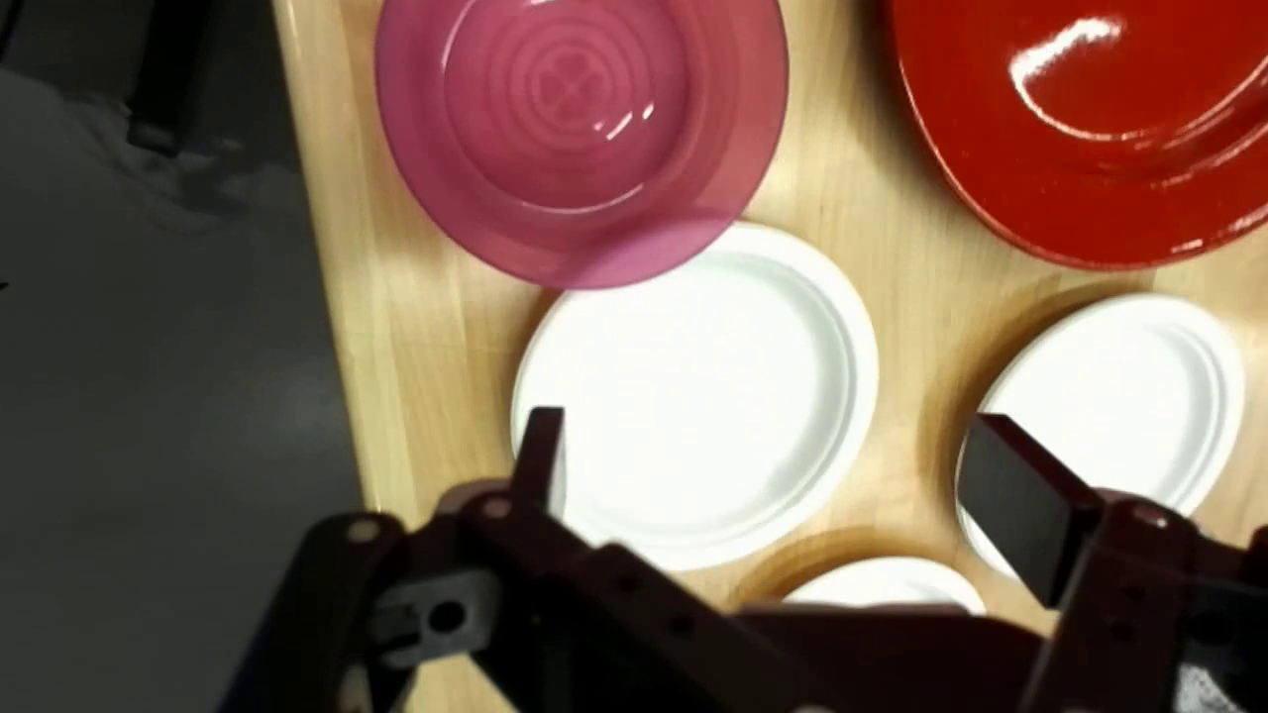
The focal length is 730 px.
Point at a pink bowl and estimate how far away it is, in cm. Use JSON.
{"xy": [583, 140], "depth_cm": 25.2}
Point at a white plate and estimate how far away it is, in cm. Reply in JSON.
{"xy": [692, 396], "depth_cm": 29.9}
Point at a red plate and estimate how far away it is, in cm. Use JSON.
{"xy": [1091, 167], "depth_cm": 29.6}
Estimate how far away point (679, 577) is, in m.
0.33
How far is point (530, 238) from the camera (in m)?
0.24
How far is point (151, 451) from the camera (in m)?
1.24
